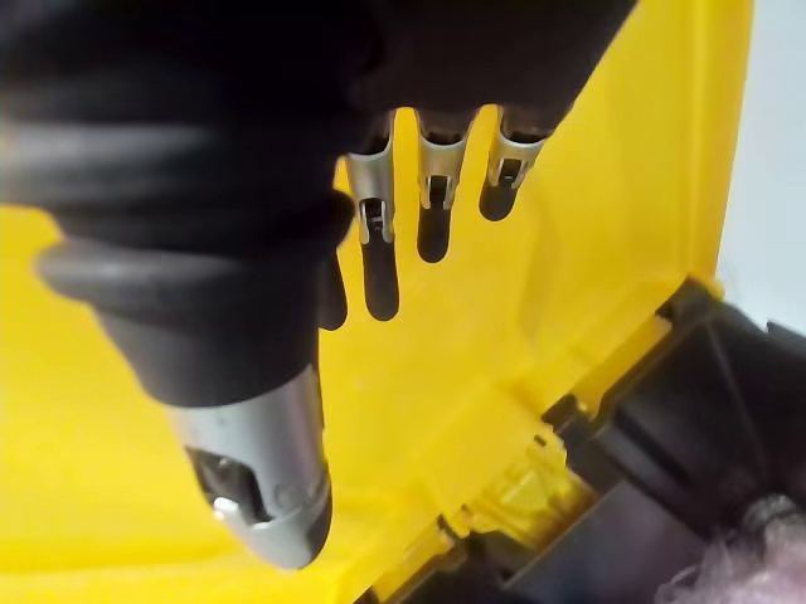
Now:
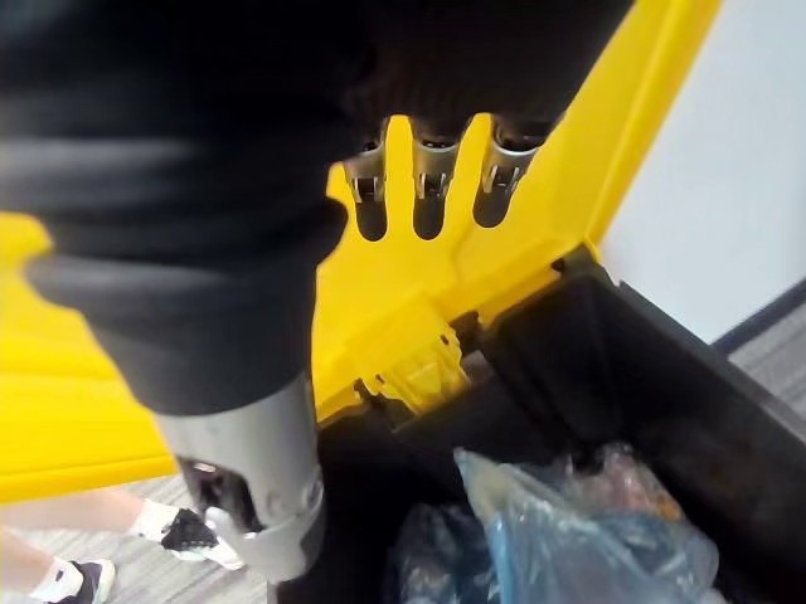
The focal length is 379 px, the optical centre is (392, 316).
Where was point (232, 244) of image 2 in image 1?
on the gripper
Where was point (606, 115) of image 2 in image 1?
[684, 108]
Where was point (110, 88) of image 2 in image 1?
on the gripper
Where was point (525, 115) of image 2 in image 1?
on the gripper
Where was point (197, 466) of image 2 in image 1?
on the gripper
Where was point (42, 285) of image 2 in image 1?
on the gripper
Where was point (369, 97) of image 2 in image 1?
on the gripper
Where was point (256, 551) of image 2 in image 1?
on the gripper
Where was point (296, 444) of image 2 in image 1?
on the gripper
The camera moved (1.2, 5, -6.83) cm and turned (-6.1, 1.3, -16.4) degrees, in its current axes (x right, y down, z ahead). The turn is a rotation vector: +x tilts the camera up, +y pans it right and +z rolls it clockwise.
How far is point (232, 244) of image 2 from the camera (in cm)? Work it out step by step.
In image 1: it moves with the camera, so can't triangulate
Depth ~ 5.4 cm
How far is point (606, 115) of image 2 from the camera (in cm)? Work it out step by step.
In image 1: (684, 108)
Lens distortion: small
Corrected for the turn = (684, 108) rotated by (6.1, -1.3, 16.4) degrees = (740, 153)
Parallax in x = 740 - 606 = 134 px
Pixels from centre = 740 - 392 = 348 px
Depth = (focal length * move right - pixels from centre * move ahead) / parallax = (379 * 1.2 - 348 * (-6.83)) / 134 = (454.8 - (-2376.84)) / 134 = 2831.64 / 134 = 21.1 cm
